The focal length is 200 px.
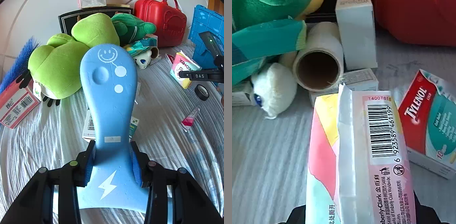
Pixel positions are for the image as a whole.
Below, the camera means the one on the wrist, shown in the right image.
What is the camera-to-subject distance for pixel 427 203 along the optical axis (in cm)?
14.3

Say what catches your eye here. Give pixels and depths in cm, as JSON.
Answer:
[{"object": "pastel pink-and-mint tissue packet", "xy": [358, 172], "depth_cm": 7.6}, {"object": "red-and-teal Tylenol box", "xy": [436, 122], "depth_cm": 17.1}]

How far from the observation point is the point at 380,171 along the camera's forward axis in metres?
0.08

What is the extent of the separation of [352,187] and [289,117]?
0.14 meters

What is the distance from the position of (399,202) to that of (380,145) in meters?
0.03

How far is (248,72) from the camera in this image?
0.16 meters

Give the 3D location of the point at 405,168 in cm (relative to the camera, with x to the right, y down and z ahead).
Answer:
(2.5, 2.3, 7.7)

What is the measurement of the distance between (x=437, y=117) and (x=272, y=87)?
0.495ft

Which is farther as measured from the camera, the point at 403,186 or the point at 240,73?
the point at 240,73

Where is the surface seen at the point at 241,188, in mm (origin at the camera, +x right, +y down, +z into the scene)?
(-94, 66, 157)

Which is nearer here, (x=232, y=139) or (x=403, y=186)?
(x=403, y=186)

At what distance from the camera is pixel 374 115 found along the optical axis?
9.1 cm

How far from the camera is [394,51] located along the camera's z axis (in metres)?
0.26

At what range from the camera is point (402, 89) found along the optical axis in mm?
219

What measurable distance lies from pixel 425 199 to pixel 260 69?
18.2cm

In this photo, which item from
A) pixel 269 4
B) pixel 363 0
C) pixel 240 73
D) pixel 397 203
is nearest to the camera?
pixel 397 203

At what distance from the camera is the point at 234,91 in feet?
0.65

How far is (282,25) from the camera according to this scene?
0.13 meters
